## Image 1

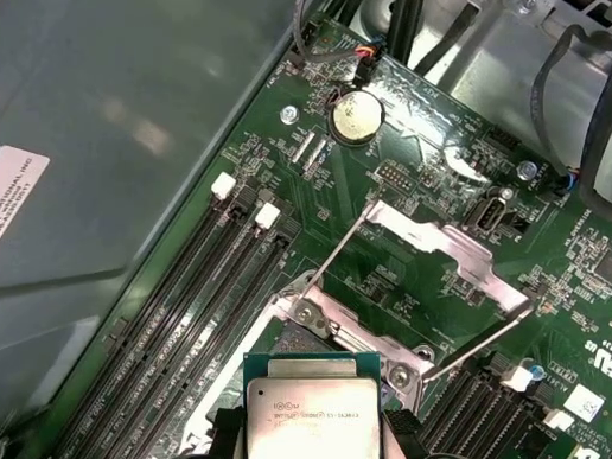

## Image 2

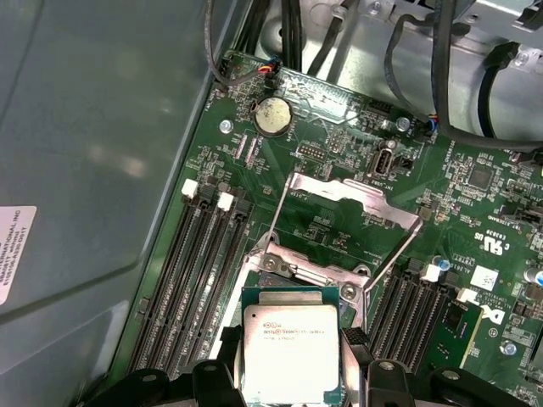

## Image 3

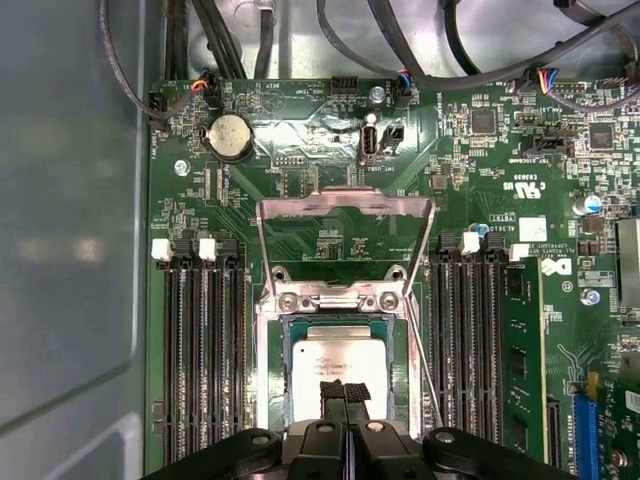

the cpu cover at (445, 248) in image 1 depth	0.148 meters
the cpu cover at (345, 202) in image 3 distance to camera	0.131 meters
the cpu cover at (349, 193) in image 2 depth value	0.142 meters
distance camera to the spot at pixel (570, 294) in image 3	0.187 meters
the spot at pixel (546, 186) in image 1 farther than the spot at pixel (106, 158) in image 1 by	0.080 meters
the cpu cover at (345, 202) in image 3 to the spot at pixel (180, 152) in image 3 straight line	0.101 meters
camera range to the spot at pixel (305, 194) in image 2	0.193 meters
